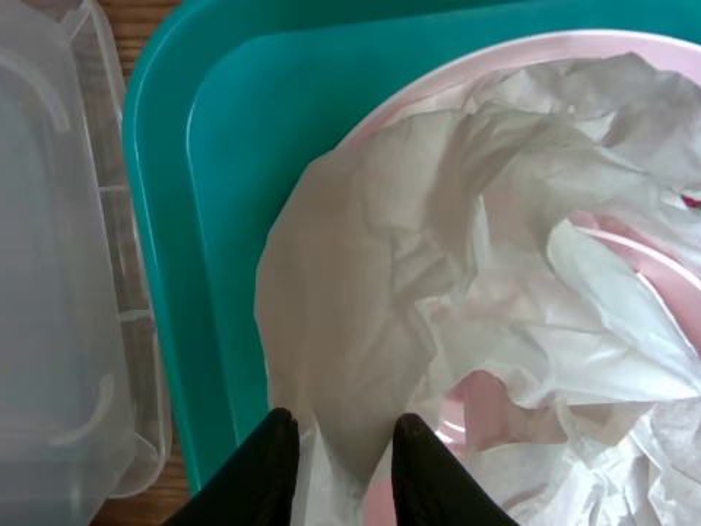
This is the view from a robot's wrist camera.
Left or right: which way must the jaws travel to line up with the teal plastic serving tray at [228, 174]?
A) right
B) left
B) left
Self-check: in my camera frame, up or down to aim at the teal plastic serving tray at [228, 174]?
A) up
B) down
A) up
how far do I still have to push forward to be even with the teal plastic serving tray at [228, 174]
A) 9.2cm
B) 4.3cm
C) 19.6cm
A) 9.2cm
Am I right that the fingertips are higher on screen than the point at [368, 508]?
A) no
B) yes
B) yes
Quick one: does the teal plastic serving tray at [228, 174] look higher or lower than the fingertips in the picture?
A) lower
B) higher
B) higher
